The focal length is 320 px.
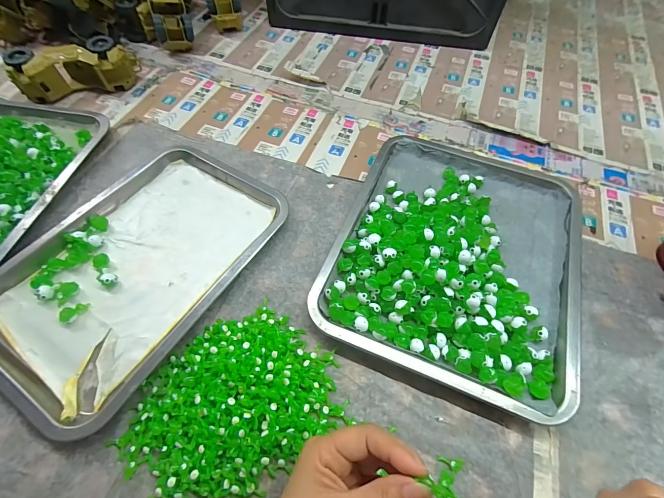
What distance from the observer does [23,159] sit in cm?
40.9

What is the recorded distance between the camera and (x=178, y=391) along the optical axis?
0.929 ft

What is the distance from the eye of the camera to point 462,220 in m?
0.382

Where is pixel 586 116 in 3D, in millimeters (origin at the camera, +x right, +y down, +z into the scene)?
(413, -214, 517)

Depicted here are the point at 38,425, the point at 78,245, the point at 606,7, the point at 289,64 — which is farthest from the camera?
the point at 606,7

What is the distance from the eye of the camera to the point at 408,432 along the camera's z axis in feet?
0.933

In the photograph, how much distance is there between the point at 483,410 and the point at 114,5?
0.830 meters

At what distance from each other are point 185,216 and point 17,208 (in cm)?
19.2

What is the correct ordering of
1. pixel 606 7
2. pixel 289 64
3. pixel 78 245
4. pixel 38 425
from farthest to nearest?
pixel 606 7 > pixel 289 64 > pixel 78 245 > pixel 38 425

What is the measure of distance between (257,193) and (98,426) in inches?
11.07

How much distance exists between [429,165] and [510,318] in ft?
0.775

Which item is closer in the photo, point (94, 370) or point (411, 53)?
point (94, 370)

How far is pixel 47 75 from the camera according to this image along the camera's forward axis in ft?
1.564

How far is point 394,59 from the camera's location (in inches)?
23.35

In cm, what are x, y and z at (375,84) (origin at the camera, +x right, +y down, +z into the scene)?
(7.5, -28.2, 55.0)

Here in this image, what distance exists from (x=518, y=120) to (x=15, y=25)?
876 mm

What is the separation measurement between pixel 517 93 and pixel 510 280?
37.7 centimetres

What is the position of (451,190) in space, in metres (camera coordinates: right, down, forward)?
(0.157, -0.077, 0.420)

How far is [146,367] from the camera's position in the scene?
289 millimetres

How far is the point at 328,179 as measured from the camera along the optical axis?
1.442 ft

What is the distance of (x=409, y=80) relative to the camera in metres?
0.557

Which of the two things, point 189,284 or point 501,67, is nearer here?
point 189,284

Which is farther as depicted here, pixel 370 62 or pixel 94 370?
pixel 370 62
